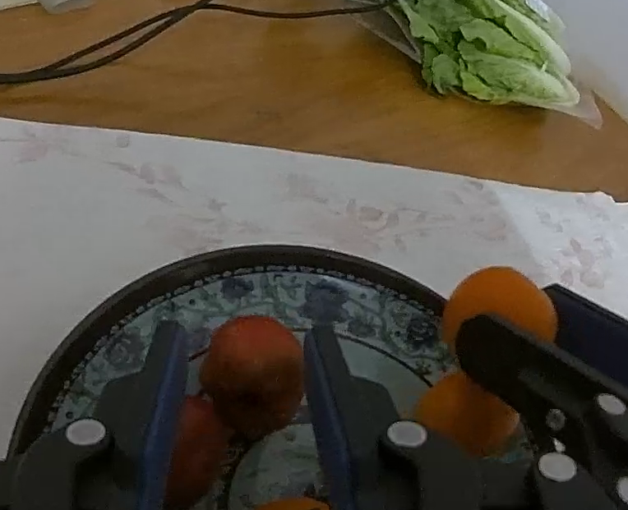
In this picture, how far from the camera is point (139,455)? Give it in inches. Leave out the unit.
2.9
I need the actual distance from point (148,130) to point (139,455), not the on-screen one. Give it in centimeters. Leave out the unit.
19.2
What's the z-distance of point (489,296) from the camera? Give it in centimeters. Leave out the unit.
13.5
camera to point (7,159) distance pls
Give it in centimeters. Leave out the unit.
18.7
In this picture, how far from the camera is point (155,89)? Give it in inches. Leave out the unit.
10.0
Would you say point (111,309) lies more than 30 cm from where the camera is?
no
